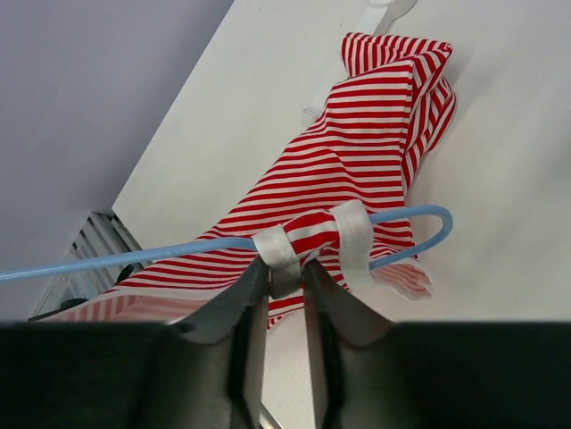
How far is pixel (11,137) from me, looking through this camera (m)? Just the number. 0.523
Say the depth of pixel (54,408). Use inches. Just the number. 1.2
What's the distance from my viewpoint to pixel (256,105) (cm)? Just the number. 50.1
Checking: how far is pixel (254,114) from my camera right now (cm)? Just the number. 49.8
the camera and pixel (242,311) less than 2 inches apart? No
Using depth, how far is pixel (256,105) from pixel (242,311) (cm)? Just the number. 45.5
